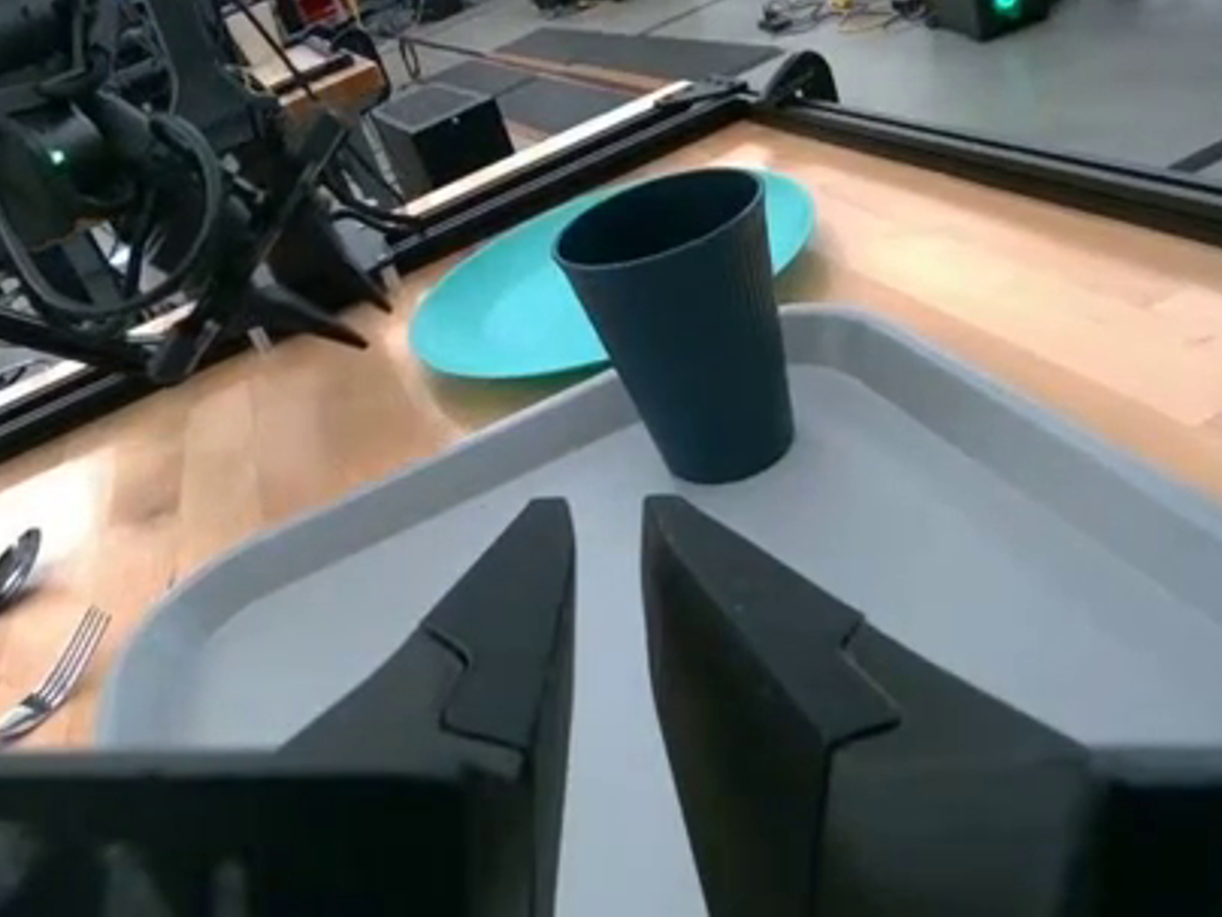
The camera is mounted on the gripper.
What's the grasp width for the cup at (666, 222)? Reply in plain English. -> The cup at (666, 222): about 6.4 cm.
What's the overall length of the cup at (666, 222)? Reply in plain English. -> Maybe 12.1 cm.
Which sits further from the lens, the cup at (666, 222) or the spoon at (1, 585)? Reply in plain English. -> That would be the spoon.
